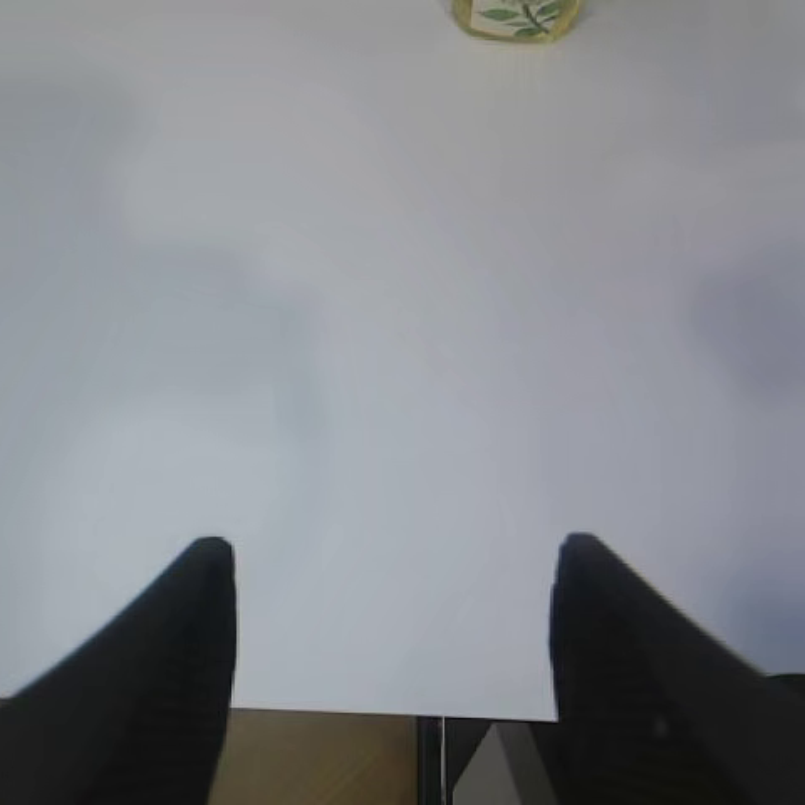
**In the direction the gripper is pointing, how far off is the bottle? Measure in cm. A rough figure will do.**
approximately 31 cm

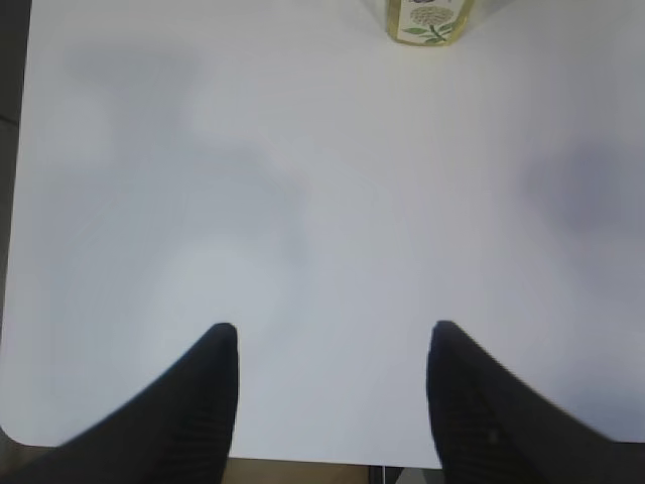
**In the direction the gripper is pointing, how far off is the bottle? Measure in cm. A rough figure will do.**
approximately 28 cm

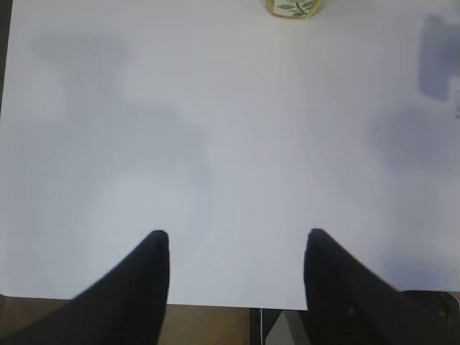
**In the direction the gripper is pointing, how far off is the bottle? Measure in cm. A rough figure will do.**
approximately 31 cm

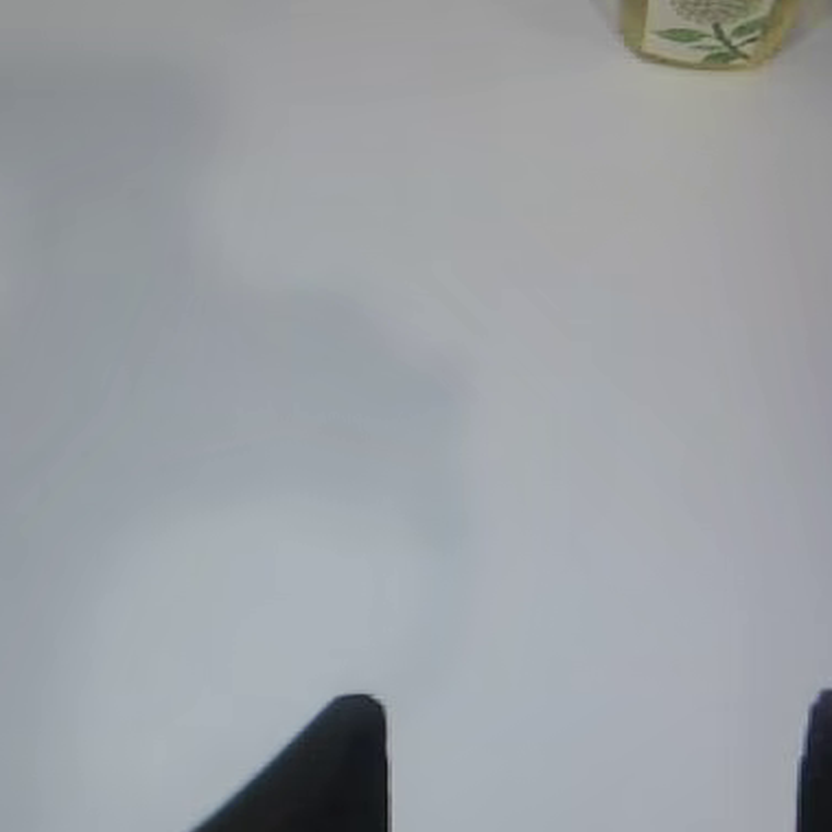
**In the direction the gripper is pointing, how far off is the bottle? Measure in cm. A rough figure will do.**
approximately 29 cm

